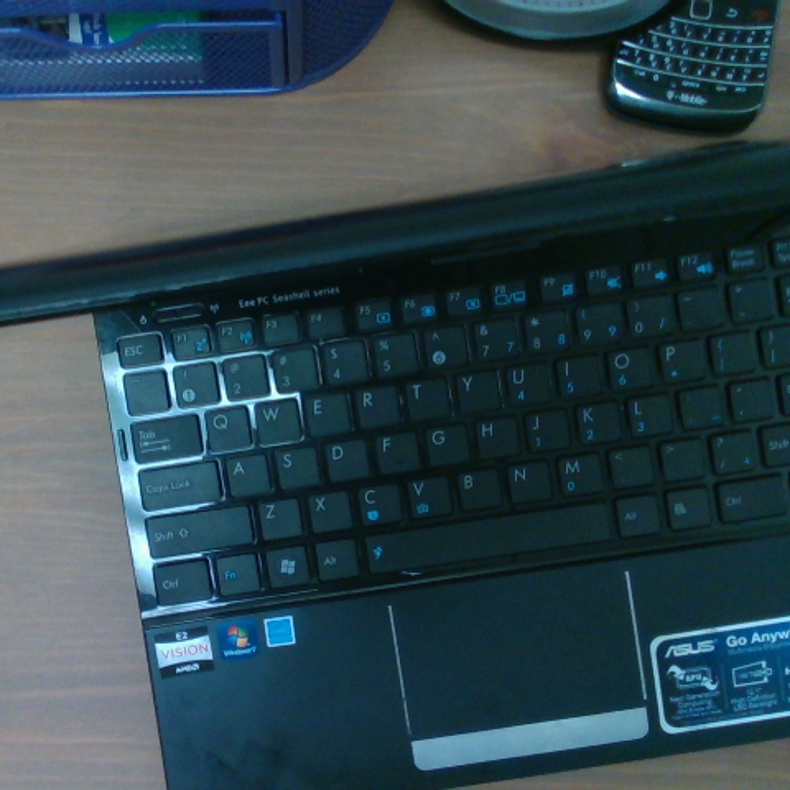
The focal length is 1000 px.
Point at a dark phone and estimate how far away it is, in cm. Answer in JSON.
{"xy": [693, 65], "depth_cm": 36.8}
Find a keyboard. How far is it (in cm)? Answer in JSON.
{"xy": [443, 435], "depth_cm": 34.6}
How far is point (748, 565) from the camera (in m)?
0.344
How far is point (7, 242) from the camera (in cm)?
37.8
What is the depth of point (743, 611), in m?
0.344
